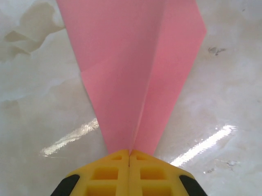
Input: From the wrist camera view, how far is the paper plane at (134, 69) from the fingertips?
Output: About 5.9 cm.
